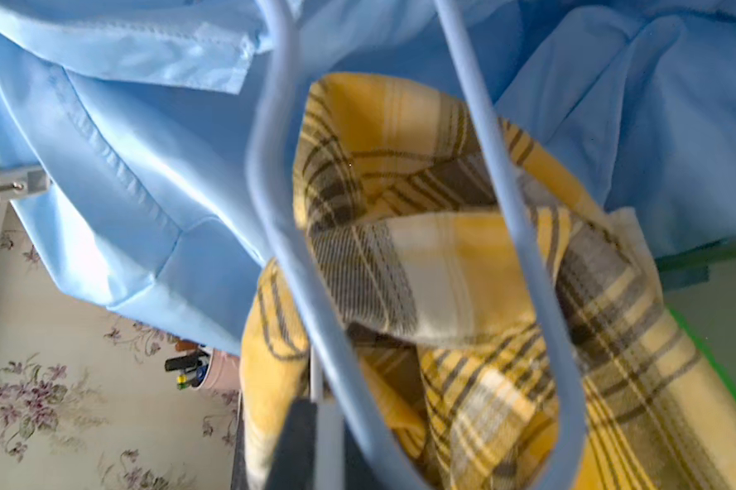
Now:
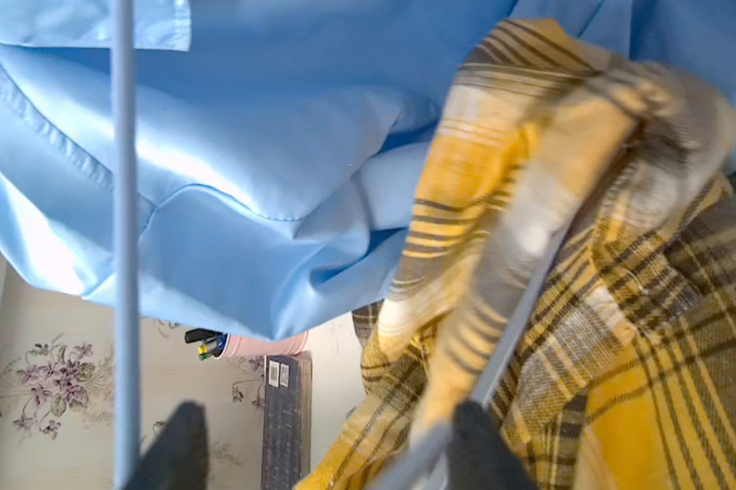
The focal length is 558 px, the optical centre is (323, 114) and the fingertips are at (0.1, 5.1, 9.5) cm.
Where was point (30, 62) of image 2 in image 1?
[101, 93]
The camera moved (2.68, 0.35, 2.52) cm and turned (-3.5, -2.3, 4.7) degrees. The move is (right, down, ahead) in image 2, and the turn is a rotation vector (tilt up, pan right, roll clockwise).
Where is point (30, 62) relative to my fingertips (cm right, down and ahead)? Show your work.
Same point in image 1: (101, 93)
Lens distortion: small
Corrected for the turn = (101, 93) rotated by (3.5, 2.3, -4.7) degrees = (124, 77)
Shift in x = 124 − 30 = 94 px
Pixels from centre = 124 − 323 = -199 px
Depth = (focal length × move right − pixels from centre × move ahead) ÷ shift = (558 × 2.68 − (-199) × 2.52) ÷ 94 = (1495.44 − (-501.48)) ÷ 94 = 1996.92 ÷ 94 = 21.2 cm
Right of the camera ≈ -11.1 cm
Down from the camera ≈ -1.8 cm
Offset = (right, down, depth) − fingertips = (-11.1, -1.8, 21.2) − (0.1, 5.1, 9.5) = (-11.2, -6.9, 11.7) cm
Would closing now pinch that exact spot? no
